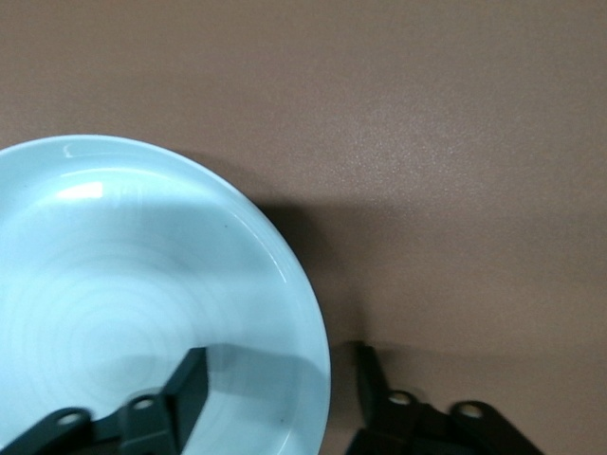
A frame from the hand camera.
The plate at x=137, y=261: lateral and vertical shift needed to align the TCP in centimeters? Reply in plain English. For a straight-on approach to the plate at x=137, y=261, shift the end effector 6.1 cm left and 4.6 cm up.
